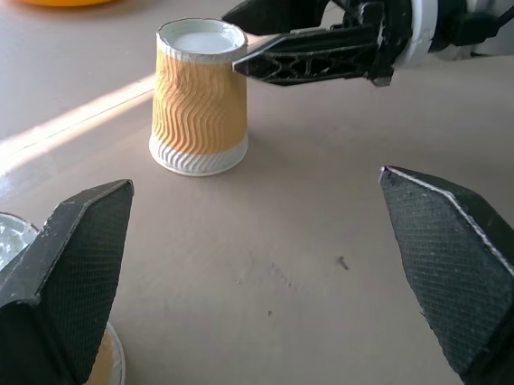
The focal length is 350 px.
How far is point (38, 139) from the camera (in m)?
0.27
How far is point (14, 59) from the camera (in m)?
0.37
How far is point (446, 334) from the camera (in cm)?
7.1
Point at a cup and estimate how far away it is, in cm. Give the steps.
Pixel: (200, 100)
Edges: (198, 19), (198, 175)
Size in pixels = 175 − 19 = 156 px
True size ≈ 10.6 cm
Depth = focal length × true size ÷ size in pixels = 350 × 10.6 ÷ 156 = 23.8 cm
